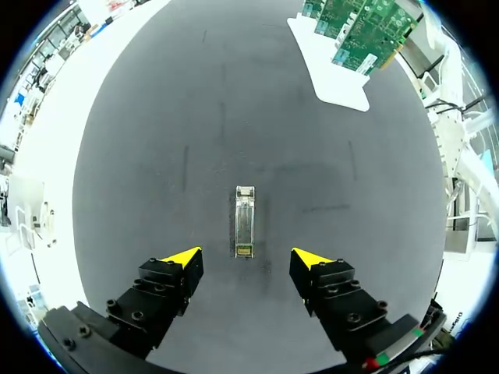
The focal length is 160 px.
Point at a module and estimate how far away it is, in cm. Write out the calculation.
Pixel: (245, 222)
Edges: (245, 186), (245, 257)
Size in the image = 257 - 186 = 71 px
Actual size ≈ 5.7 cm
Distance = focal length · actual size / size in the image = 160 · 5.7 / 71 = 12.8 cm
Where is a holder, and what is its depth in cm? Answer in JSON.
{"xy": [337, 78], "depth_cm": 15.0}
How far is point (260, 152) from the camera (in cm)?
14.0
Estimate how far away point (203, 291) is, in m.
0.121
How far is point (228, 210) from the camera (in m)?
0.132
